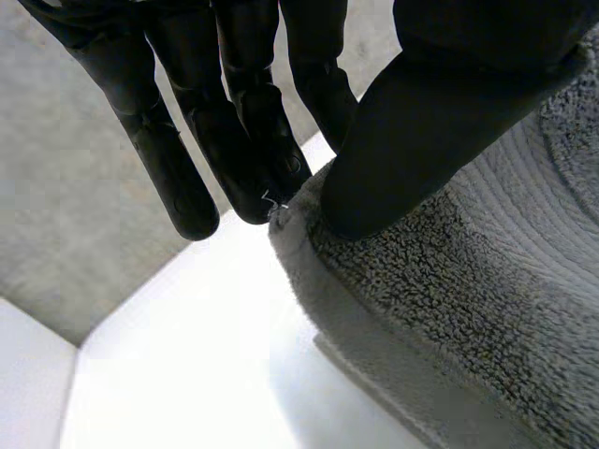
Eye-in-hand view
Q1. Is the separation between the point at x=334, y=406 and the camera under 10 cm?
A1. no

